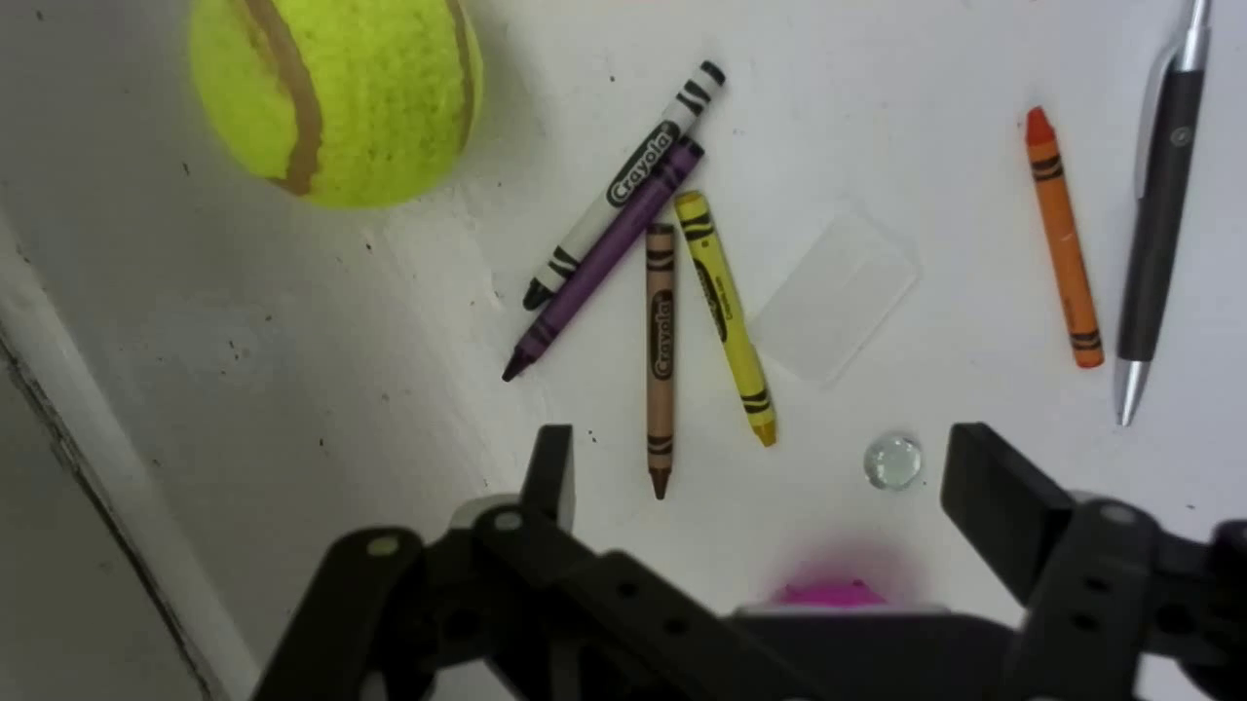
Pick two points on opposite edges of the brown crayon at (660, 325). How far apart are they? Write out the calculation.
Real size ~ 9.0 cm
Edges: (660, 222), (662, 498)
Size in the image = sqrt((662 - 660)**2 + (498 - 222)**2) = 276 px
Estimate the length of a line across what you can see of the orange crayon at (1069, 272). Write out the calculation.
Real size ~ 8.7 cm
Edges: (1033, 107), (1091, 367)
Size in the image = sqrt((1091 - 1033)**2 + (367 - 107)**2) = 266 px
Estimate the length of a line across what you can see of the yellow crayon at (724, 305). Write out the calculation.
Real size ~ 8.6 cm
Edges: (686, 192), (771, 445)
Size in the image = sqrt((771 - 686)**2 + (445 - 192)**2) = 267 px
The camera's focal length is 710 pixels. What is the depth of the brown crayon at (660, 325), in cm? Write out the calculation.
Depth = focal length * real size / size in the image = 710 * 9.0 / 276 = 23.2 cm
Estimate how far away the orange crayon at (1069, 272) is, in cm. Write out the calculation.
Depth = focal length * real size / size in the image = 710 * 8.7 / 266 = 23.2 cm
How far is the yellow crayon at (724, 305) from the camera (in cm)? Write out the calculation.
Depth = focal length * real size / size in the image = 710 * 8.6 / 267 = 22.9 cm
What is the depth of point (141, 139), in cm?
19.7
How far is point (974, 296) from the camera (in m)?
0.229
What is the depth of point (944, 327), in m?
0.231
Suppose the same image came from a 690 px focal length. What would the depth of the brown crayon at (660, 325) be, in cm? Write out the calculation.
Depth = focal length * real size / size in the image = 690 * 9.0 / 276 = 22.5 cm
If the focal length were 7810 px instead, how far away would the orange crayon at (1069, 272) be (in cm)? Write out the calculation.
Depth = focal length * real size / size in the image = 7810 * 8.7 / 266 = 255.4 cm
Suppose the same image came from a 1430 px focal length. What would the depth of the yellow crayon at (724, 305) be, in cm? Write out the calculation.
Depth = focal length * real size / size in the image = 1430 * 8.6 / 267 = 46.1 cm
